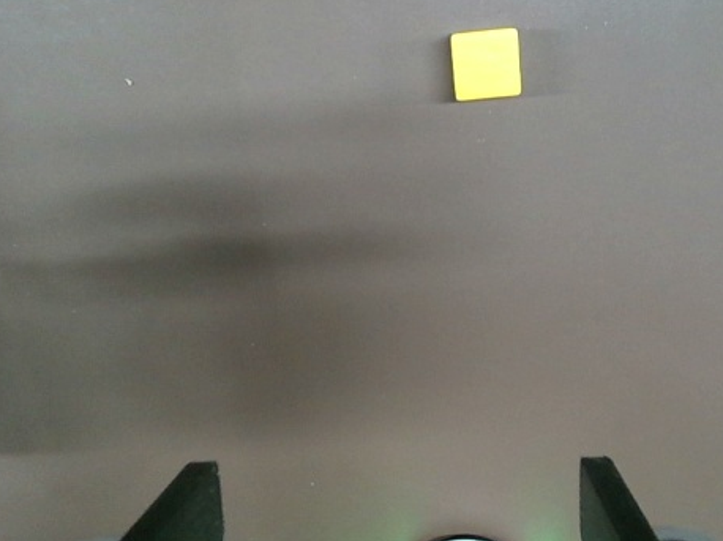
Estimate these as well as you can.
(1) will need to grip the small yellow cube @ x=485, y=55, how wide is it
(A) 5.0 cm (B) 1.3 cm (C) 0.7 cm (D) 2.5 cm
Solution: (A)
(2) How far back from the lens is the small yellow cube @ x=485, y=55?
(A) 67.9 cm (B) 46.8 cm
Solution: (B)
